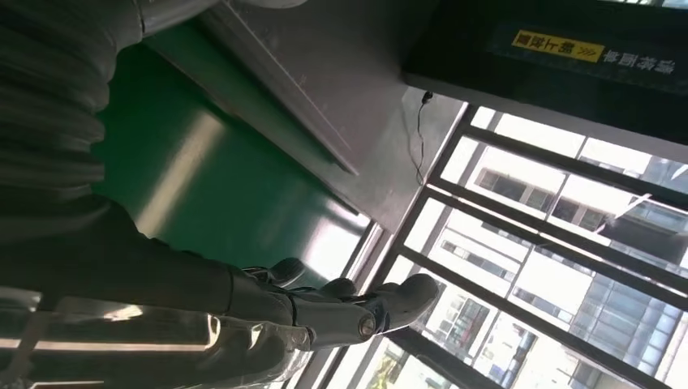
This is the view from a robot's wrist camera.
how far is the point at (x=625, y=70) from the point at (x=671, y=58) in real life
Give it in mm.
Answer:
37 mm.
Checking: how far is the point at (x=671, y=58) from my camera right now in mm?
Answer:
354 mm.
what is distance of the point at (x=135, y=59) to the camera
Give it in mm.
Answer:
253 mm.
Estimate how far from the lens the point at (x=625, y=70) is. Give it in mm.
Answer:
369 mm.
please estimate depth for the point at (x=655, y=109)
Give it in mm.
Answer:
352 mm.
